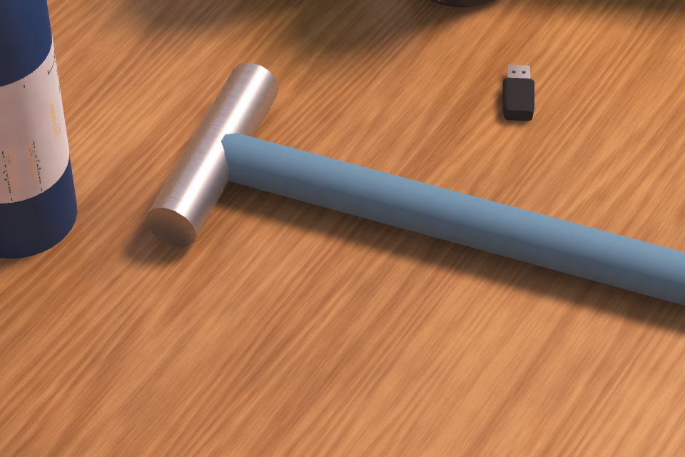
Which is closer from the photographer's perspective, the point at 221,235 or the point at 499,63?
the point at 221,235

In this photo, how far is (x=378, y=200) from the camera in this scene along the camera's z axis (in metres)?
0.95

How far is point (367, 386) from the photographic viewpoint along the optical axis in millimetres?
896

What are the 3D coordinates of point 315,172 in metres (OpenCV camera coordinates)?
(-0.014, -0.028, 0.955)

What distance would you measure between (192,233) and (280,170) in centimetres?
5.5

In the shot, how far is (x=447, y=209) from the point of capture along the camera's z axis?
0.94 metres

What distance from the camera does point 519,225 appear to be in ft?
3.06

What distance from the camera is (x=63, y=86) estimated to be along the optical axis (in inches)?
40.63

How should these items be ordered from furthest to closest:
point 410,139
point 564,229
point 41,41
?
point 410,139
point 564,229
point 41,41

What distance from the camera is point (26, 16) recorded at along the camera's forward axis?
2.797ft

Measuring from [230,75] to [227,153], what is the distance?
59 millimetres

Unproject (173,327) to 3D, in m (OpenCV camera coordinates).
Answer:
(-0.081, 0.047, 0.920)

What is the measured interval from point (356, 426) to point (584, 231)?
5.87 inches

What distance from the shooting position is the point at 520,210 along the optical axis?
3.080 ft

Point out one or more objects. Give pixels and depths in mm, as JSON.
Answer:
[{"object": "hammer", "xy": [387, 200], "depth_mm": 946}]

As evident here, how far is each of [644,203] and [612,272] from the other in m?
0.07

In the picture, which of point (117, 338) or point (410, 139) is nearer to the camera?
point (117, 338)

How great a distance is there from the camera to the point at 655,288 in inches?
36.12
